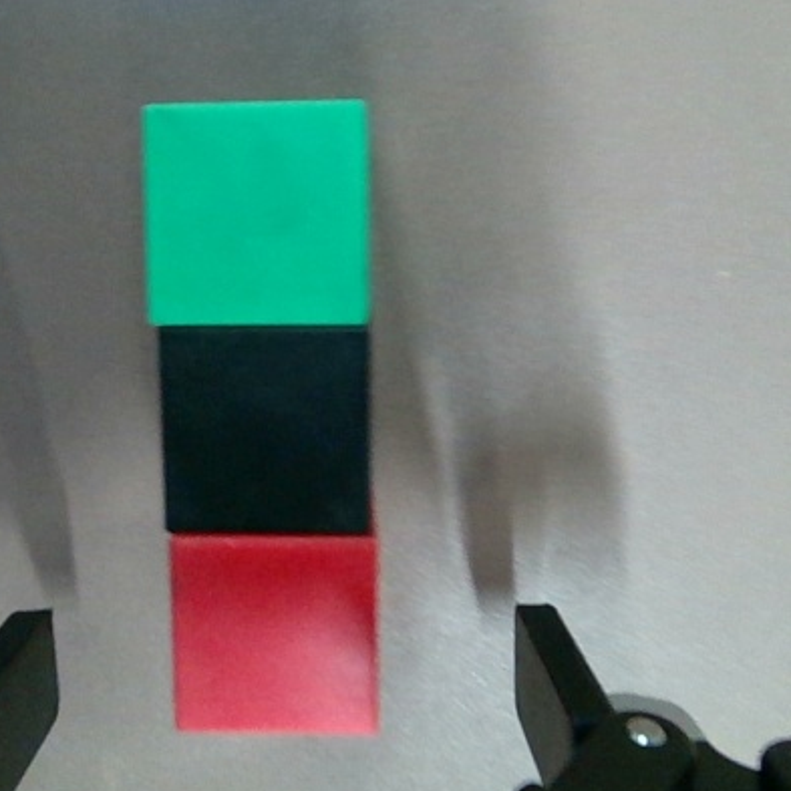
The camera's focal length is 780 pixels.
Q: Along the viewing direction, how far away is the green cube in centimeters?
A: The distance between the lens and the green cube is 12.5 centimeters.
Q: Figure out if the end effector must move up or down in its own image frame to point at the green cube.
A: As shown by the wrist cam, the gripper reaches the green cube in aim by moving up.
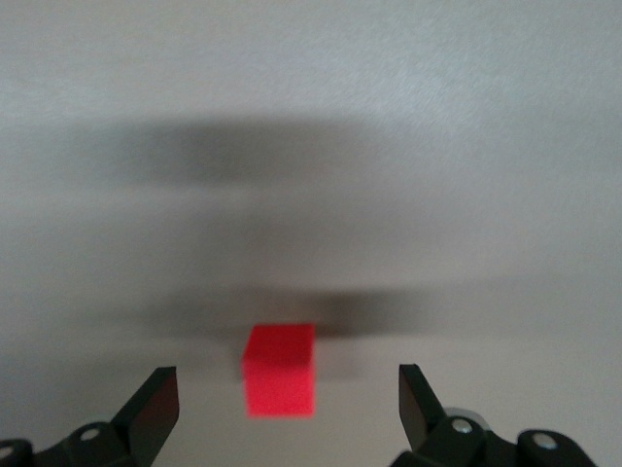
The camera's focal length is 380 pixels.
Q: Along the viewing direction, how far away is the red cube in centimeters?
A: The distance between the lens and the red cube is 18.7 centimeters.
